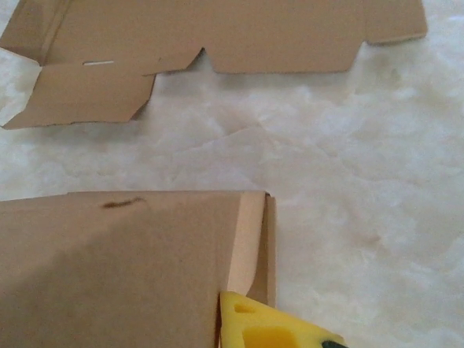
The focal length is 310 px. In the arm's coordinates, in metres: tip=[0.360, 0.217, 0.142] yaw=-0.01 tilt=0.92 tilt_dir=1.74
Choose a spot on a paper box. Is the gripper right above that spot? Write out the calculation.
Paper box: pixel (101, 51)
Where the gripper would land: (258, 325)
Error right in the picture ≈ -0.157 m
Error up in the picture ≈ 0.290 m
Picture right, in the arm's axes = (cos(yaw), sin(yaw)) = (cos(-0.01), sin(-0.01)) = (1.000, -0.010)
Picture up, in the arm's axes = (-sin(yaw), cos(yaw)) = (0.010, 1.000)
Move = error right × picture right + error up × picture up = -0.157 × (1.000, -0.010) + 0.290 × (0.010, 1.000) = (-0.154, 0.292) m
New position = tip + move = (0.360, 0.217) + (-0.154, 0.292) = (0.206, 0.509) m
Distance to move = √((-0.154)² + 0.292²) = 0.330 m
Lined up (within 0.02 m)? 0.330 ≥ 0.02, so no
